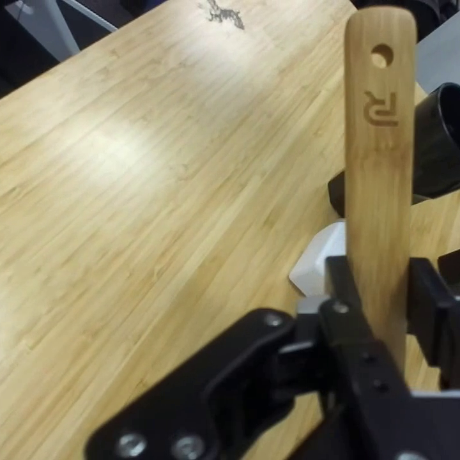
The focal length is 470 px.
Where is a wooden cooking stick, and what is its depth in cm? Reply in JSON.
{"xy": [381, 27], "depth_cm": 14.7}
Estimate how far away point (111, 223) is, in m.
0.29
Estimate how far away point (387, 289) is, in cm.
16.2
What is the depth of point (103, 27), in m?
1.03
